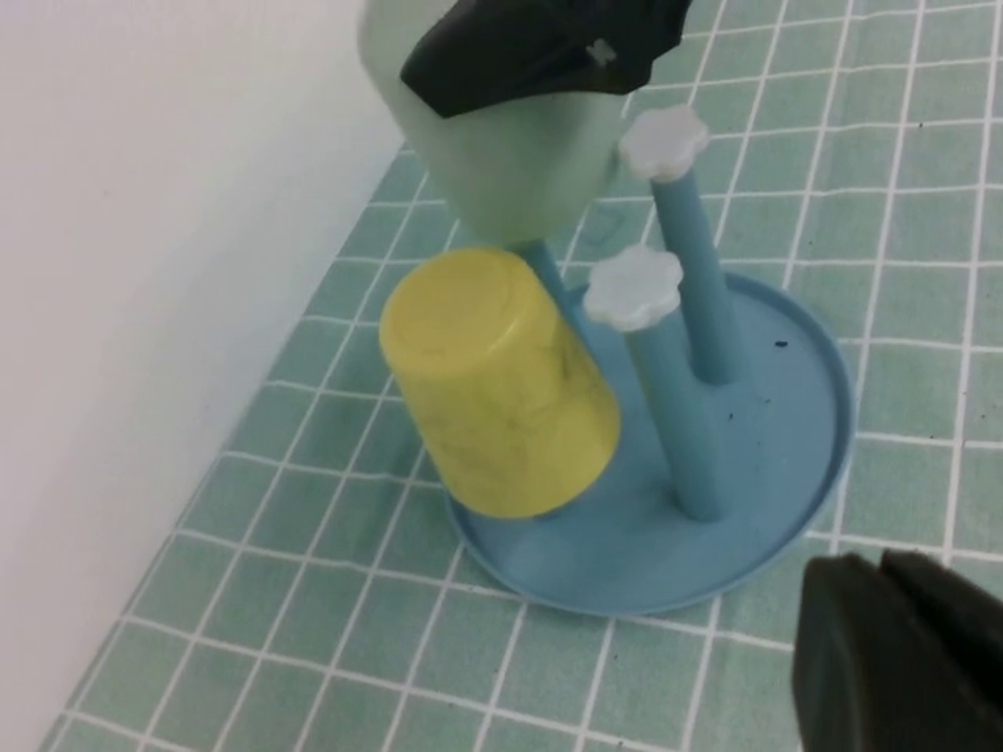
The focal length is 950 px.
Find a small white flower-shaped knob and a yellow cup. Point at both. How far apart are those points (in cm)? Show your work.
Small white flower-shaped knob: at (632, 293), depth ≈ 29.1 cm
Yellow cup: at (513, 408), depth ≈ 31.3 cm
Gap across the image ≈ 5.1 cm
Depth gap = 31.3 - 29.1 = 2.2 cm
Straight-line distance = √(gap across the image² + depth gap²) = √(5.1² + 2.2²) = 5.6 cm
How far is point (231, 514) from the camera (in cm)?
47.6
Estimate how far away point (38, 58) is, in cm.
37.8
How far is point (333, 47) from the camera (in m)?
0.53
